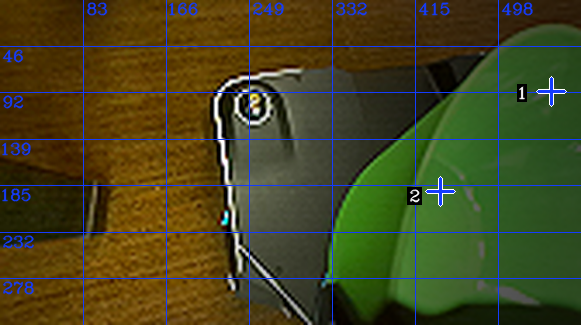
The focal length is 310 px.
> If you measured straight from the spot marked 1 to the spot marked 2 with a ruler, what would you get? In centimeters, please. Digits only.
6.9
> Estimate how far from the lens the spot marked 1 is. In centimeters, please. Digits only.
14.9
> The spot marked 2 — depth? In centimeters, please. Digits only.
17.1
